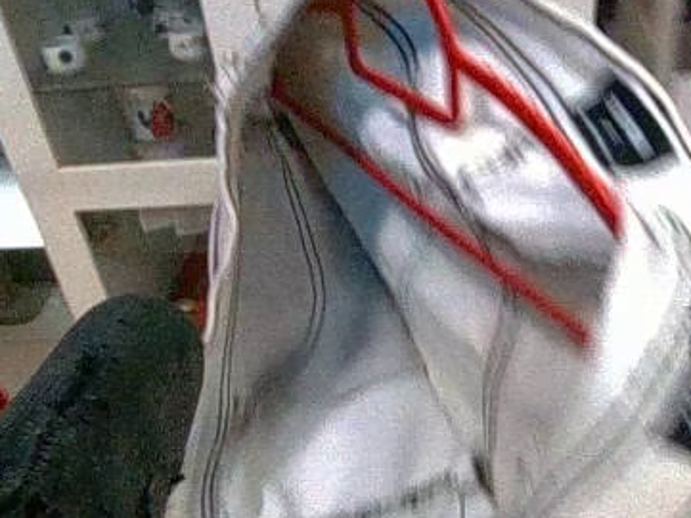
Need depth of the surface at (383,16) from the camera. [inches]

Relative to the camera, the surface at (383,16) sits at a depth of 11.6 in.

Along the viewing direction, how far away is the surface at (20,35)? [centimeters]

From the viewpoint of this photo, the surface at (20,35) is 91.6 cm away.

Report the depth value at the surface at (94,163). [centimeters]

Measured from the camera, the surface at (94,163) is 103.1 cm away.

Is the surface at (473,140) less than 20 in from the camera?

Yes

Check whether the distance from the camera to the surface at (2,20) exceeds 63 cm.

Yes

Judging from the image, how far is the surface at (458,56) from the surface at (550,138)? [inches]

The estimated distance from the surface at (550,138) to the surface at (458,56) is 1.8 in.

